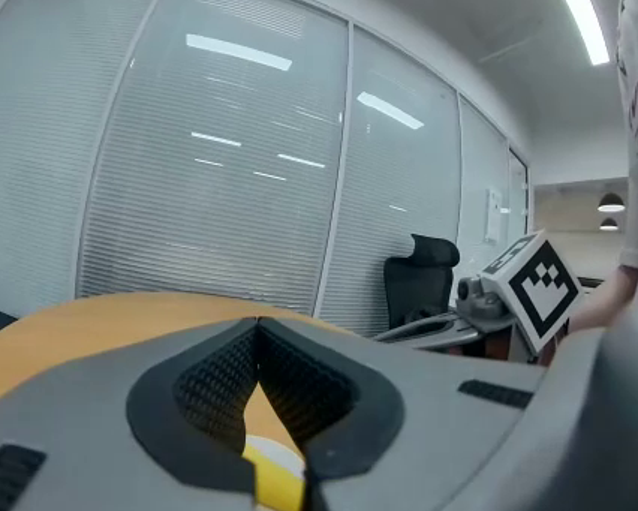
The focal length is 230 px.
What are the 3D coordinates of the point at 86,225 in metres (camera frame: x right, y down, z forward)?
(-0.886, -0.074, 0.579)

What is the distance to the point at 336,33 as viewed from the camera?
94.8 cm

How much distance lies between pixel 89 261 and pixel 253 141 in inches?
34.05

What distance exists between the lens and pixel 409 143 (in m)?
1.279

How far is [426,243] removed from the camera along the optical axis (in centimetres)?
119.8

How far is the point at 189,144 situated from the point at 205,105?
0.191 meters

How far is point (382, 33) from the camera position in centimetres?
109.3

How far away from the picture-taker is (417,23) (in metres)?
1.292

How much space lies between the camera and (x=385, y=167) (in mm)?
1202

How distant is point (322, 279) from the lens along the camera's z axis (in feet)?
3.635

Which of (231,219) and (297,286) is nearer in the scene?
(231,219)

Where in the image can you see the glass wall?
[226,159]

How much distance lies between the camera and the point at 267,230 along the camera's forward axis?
0.944m

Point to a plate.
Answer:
(268,447)

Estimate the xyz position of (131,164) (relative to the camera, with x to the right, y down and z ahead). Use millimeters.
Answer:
(-715, -335, 625)

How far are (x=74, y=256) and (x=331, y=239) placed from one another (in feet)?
3.707

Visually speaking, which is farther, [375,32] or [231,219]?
[375,32]

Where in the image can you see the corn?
(271, 480)

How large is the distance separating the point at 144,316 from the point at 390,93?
5.313 ft

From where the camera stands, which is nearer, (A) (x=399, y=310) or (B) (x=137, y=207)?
(B) (x=137, y=207)

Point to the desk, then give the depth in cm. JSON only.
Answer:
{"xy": [77, 333], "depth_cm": 32.0}
